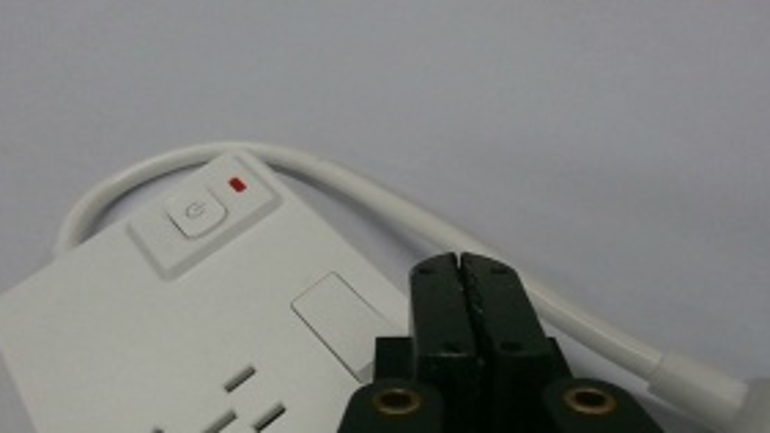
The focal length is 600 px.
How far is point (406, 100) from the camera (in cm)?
22.4
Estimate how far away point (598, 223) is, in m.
0.178
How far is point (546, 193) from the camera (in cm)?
18.8
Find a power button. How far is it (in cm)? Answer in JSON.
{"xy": [195, 212], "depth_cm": 16.4}
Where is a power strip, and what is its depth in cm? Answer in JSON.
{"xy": [187, 335], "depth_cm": 14.3}
